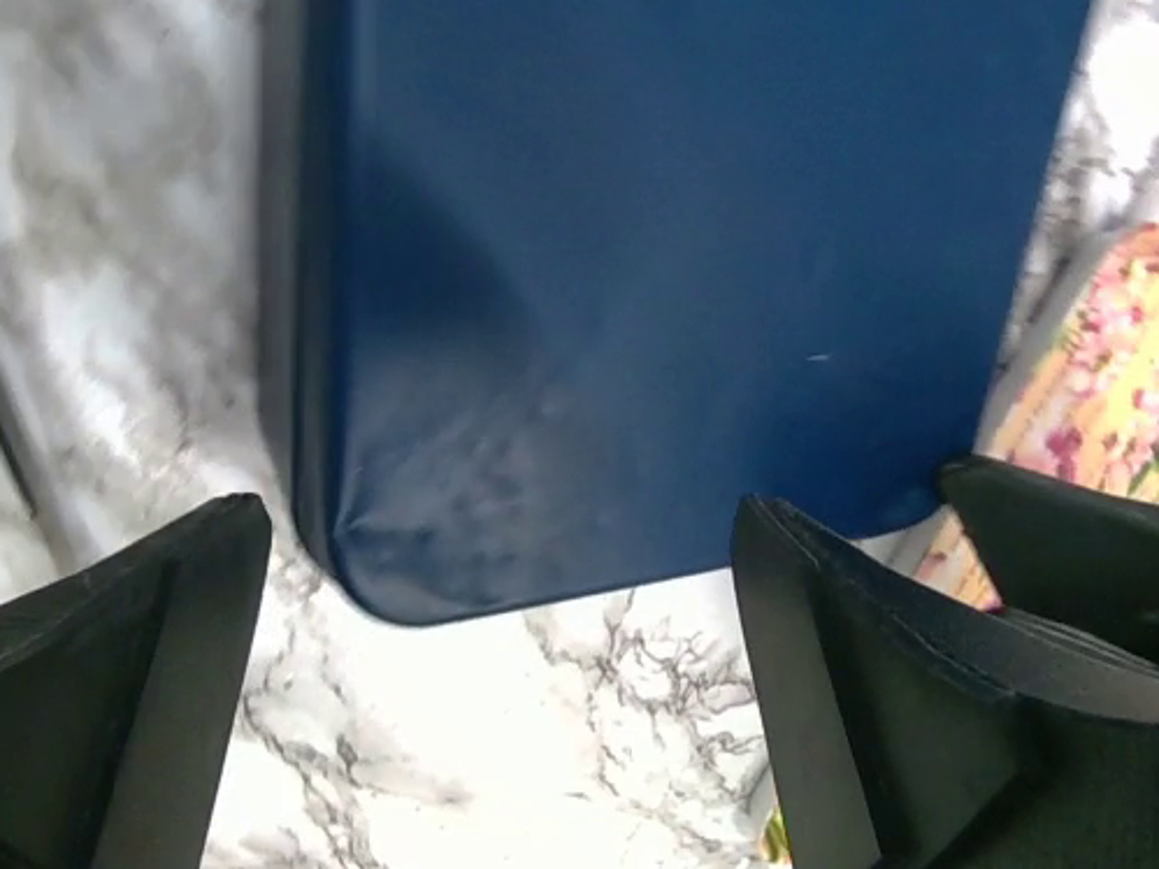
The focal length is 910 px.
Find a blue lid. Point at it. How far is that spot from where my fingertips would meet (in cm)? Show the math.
Where the fingertips would meet: at (498, 516), depth ≈ 14.9 cm
Blue lid: at (684, 112), depth ≈ 17.5 cm
Ahead = object depth - fingertip depth = 17.5 - 14.9 = 2.6 cm
Right of the fingertips ≈ 3.4 cm
Down from the fingertips ≈ -7.4 cm
Straight-line distance = √(ahead² + right² + down²) = √(2.6² + 3.4² + (-7.4)²) = 8.5 cm
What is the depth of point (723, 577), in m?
0.329
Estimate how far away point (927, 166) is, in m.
0.207
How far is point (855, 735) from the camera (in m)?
0.094
